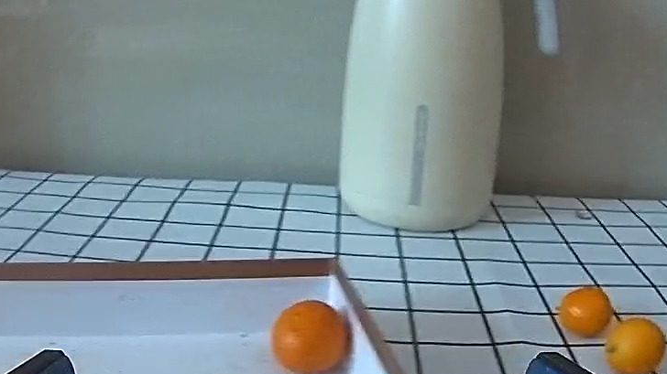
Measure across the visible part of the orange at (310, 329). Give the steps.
Real size ~ 3.8 cm
Edges: (310, 300), (310, 373)
Apparent size = 373 - 300 = 73 px
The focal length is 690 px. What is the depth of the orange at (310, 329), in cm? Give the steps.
Distance from the camera = focal length * real size / apparent size = 690 * 3.8 / 73 = 35.9 cm
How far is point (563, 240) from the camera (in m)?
0.540
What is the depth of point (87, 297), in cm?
36.6
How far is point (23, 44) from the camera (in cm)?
65.2
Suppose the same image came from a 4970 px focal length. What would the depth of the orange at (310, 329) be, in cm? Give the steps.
Distance from the camera = focal length * real size / apparent size = 4970 * 3.8 / 73 = 258.7 cm
